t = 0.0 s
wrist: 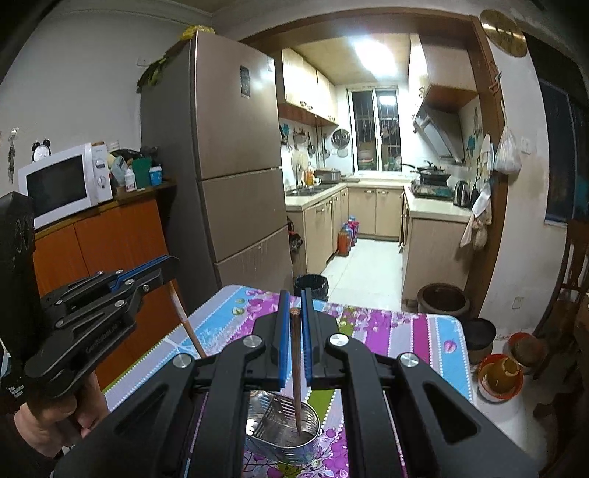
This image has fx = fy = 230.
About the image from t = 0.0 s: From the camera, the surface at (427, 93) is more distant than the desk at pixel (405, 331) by 0.67 m.
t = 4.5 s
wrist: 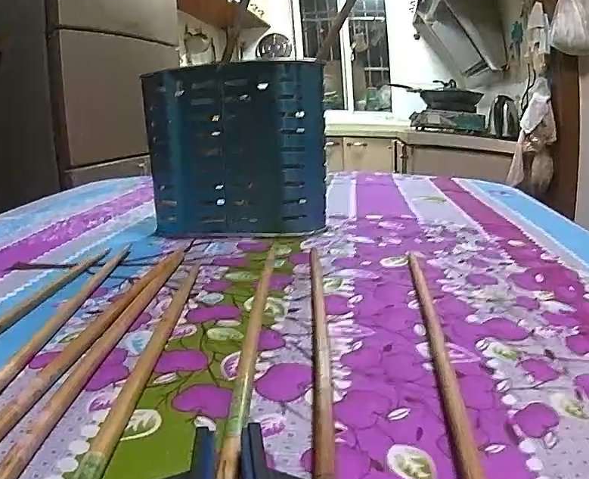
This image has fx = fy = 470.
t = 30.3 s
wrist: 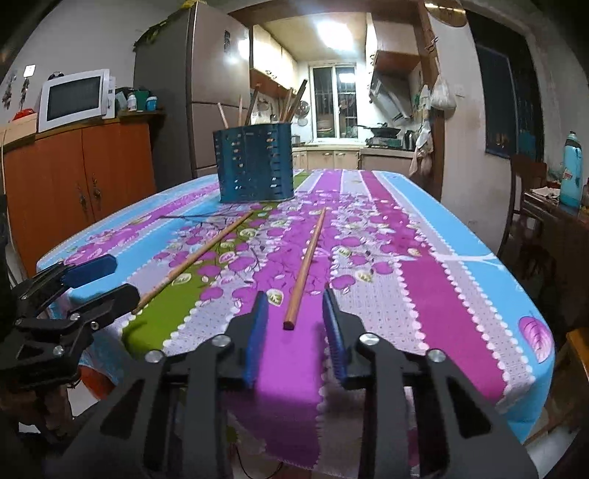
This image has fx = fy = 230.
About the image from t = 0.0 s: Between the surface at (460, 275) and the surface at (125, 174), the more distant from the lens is the surface at (460, 275).
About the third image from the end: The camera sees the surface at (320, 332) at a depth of 0.09 m.
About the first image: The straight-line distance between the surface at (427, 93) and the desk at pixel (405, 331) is 1.63 m.
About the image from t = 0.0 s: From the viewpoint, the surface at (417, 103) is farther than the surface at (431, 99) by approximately 0.34 m.
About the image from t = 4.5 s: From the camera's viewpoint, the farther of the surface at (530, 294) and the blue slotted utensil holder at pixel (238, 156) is the blue slotted utensil holder at pixel (238, 156).
